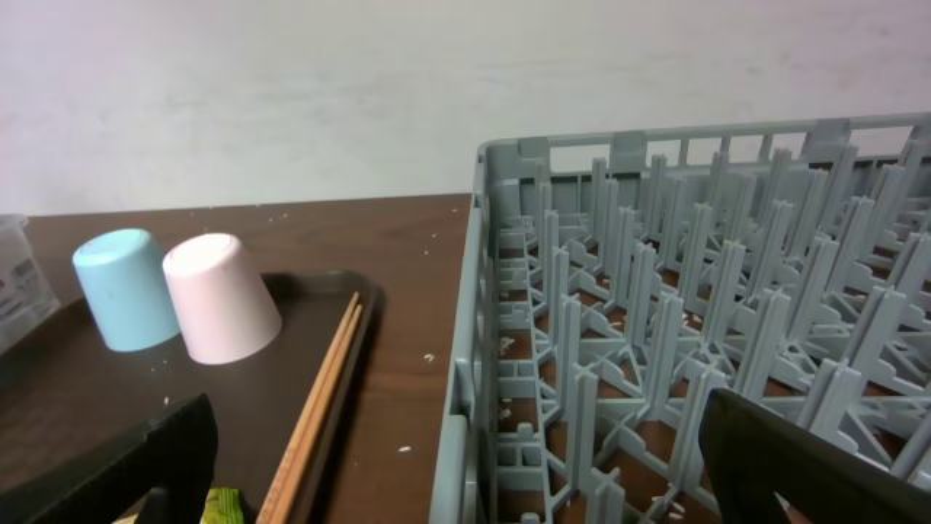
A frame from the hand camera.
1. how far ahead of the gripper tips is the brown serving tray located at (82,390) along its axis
20.5 cm
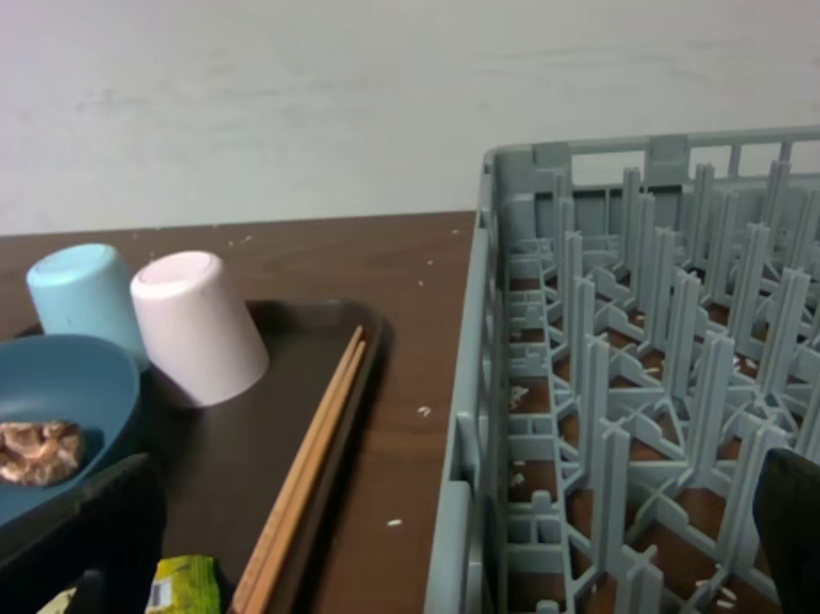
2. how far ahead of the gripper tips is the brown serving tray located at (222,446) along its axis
20.0 cm
